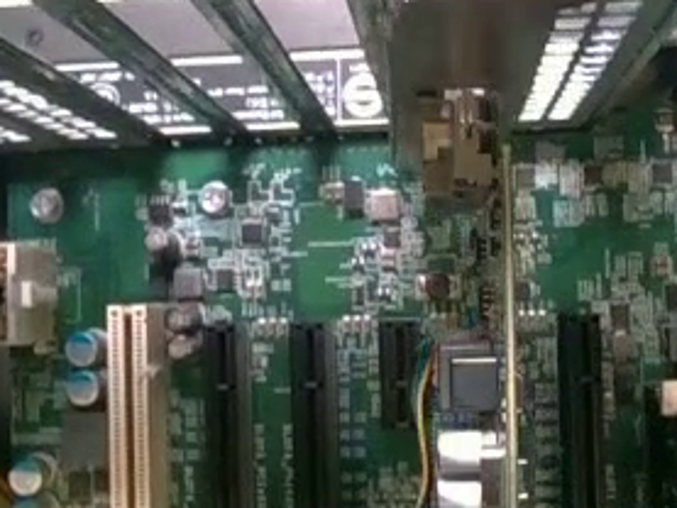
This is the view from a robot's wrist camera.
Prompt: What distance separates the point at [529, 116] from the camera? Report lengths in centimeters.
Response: approx. 20.7 cm

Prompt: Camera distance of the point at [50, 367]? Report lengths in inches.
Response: approx. 9.3 in

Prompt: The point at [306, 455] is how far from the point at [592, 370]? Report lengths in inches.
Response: approx. 2.7 in

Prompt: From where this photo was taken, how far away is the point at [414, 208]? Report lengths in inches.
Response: approx. 9.0 in

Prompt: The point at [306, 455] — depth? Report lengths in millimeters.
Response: approx. 223 mm

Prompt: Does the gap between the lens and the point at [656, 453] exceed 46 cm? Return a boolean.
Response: false

